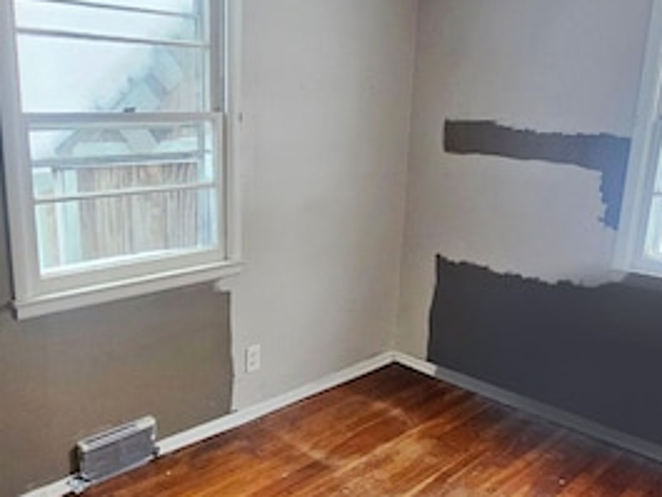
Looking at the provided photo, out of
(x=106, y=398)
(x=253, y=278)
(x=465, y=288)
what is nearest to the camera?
(x=106, y=398)

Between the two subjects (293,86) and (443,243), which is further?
(443,243)

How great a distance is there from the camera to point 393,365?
373cm

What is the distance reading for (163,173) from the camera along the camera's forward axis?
97.7 inches

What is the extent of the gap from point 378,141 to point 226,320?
1233 mm

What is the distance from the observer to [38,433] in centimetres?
223

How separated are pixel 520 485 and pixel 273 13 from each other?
2144 millimetres

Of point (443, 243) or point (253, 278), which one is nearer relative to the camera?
point (253, 278)

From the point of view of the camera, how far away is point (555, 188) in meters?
3.03

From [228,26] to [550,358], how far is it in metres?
2.08

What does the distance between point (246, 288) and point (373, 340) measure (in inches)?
41.3

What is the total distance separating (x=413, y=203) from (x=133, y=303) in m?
1.70

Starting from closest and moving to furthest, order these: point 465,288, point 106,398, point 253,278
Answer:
point 106,398 → point 253,278 → point 465,288

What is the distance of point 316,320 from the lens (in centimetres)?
328

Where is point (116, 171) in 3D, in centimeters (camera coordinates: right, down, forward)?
(-80, -28, 233)

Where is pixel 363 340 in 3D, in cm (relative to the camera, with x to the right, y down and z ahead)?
(16, 51, 359)

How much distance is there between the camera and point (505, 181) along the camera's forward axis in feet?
10.5

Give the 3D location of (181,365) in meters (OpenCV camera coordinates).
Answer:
(-0.64, 0.50, 2.68)

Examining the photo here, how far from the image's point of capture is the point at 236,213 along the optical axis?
8.91 feet

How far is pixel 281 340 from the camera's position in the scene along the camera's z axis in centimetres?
311

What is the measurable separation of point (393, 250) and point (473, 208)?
51 centimetres

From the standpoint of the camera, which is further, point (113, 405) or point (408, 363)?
point (408, 363)

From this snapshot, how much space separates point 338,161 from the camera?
3164 mm
